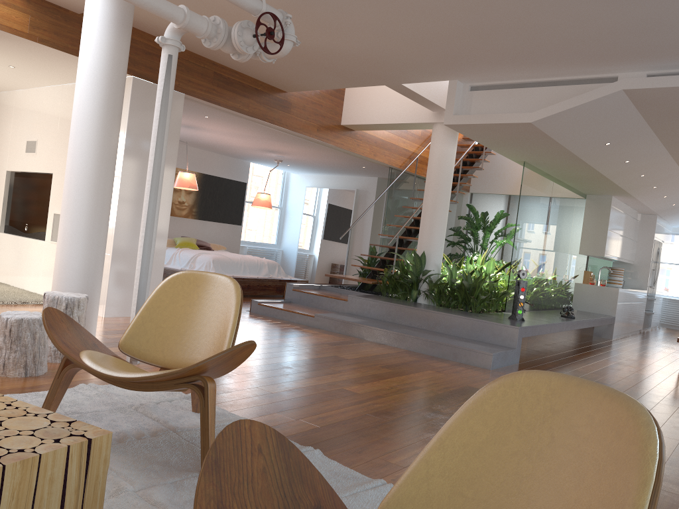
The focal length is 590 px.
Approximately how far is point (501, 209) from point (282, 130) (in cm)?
536

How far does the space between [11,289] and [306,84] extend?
391cm

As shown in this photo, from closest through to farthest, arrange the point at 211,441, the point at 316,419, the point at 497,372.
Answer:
the point at 211,441 < the point at 316,419 < the point at 497,372

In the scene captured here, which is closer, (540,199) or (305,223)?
(540,199)

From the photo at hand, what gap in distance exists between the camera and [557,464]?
3.89 ft

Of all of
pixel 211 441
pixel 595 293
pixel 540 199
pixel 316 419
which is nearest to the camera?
pixel 211 441

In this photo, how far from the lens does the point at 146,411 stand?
2.89 metres

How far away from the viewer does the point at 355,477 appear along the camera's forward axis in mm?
2446

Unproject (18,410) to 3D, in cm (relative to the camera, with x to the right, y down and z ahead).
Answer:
(-69, 34, 127)

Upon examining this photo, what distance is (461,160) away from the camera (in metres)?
9.13

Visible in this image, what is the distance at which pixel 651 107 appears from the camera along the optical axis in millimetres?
5280

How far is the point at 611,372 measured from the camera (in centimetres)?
605

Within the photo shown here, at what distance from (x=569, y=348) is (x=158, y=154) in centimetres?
576

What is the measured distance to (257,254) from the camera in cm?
1217

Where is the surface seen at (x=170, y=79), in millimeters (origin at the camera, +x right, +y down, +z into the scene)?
(-1108, -1152, 3862)

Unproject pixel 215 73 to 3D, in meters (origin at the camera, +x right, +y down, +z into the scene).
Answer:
(-1.31, -1.91, 6.23)

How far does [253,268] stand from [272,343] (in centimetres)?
410

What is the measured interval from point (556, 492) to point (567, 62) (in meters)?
4.55

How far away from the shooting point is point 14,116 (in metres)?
6.86

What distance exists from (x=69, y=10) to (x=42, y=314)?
3.54 meters

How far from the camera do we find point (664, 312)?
1325 centimetres

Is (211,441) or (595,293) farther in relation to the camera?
(595,293)

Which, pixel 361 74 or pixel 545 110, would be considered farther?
pixel 361 74
